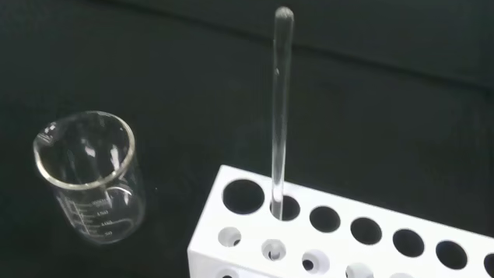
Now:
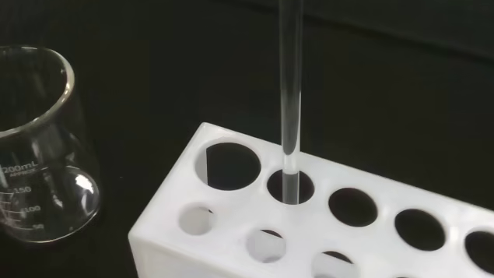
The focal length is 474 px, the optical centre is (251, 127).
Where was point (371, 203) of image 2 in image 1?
[336, 215]
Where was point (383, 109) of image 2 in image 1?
[343, 119]
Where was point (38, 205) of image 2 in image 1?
[110, 220]
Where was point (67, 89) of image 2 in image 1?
[129, 149]
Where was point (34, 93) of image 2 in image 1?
[95, 144]
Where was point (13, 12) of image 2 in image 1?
[38, 48]
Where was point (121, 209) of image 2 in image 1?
[160, 216]
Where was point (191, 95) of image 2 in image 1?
[197, 117]
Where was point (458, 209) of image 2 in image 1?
[389, 215]
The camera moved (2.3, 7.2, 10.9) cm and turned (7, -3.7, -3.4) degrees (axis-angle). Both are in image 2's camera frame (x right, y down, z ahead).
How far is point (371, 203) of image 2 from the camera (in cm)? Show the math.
Match in image 1: (336, 215)
Lens distortion: small
Without the rotation = (336, 215) rotated by (-7, 3.7, 3.4) degrees = (364, 284)
Shift in y = 284 − 203 = 81 px
Pixels from centre = 284 − 127 = 157 px
Depth = (focal length × move down − pixels from centre × move ahead) / shift = (474 × 7.2 − 157 × 10.9) / 81 = (3412.8 − 1711.3) / 81 = 1701.5 / 81 = 21.0 cm
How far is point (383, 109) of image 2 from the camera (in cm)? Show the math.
Match in image 1: (343, 119)
Lens distortion: small
Without the rotation = (343, 119) rotated by (-7, 3.7, 3.4) degrees = (374, 184)
Shift in y = 184 − 109 = 75 px
Pixels from centre = 184 − 127 = 57 px
Depth = (focal length × move down − pixels from centre × move ahead) / shift = (474 × 7.2 − 57 × 10.9) / 75 = (3412.8 − 621.3) / 75 = 2791.5 / 75 = 37.2 cm
